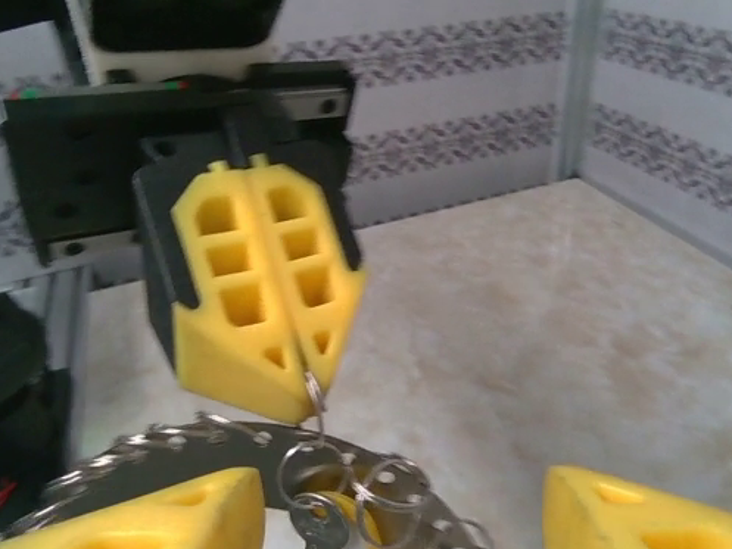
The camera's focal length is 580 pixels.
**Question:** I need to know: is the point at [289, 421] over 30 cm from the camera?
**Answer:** No

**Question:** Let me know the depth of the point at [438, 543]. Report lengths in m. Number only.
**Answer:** 0.133

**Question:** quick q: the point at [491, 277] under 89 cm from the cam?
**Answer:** Yes

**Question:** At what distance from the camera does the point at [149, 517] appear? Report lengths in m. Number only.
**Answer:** 0.075

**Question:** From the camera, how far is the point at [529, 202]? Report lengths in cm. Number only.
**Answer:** 82.7

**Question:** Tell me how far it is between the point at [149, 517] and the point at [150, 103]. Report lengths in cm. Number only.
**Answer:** 11.2

